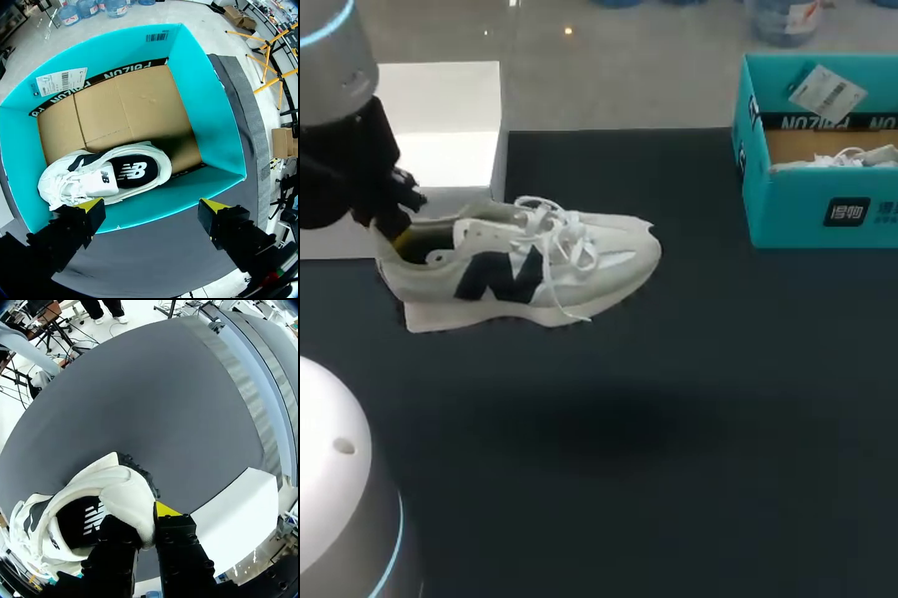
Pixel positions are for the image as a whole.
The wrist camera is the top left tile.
1. Tell me the distance between the camera and the paper tag at column 62, row 81. (Unit: millimeters)
~204 mm
2. please estimate depth for the spot at column 130, row 224
(Unit: millimeters)
~147 mm
3. How much distance lies between the paper tag at column 62, row 81 and the spot at column 110, row 131, point to point? (Unit: millimeters)
~163 mm
4. How far back from the lens is the spot at column 62, row 122? (Unit: millimeters)
~278 mm
5. Using depth, how far is the spot at column 62, row 122 from the spot at column 164, row 186? (Unit: millimeters)
~290 mm
6. How far into the scene is the spot at column 110, row 131, counting from the camera? (Unit: millimeters)
~289 mm
7. Tell me which of the spot at column 56, row 139 and the spot at column 248, row 177 is more distant from the lens.
The spot at column 248, row 177
8. What depth would a depth sensor at the camera report for the spot at column 164, row 186? (Unit: millimeters)
~239 mm
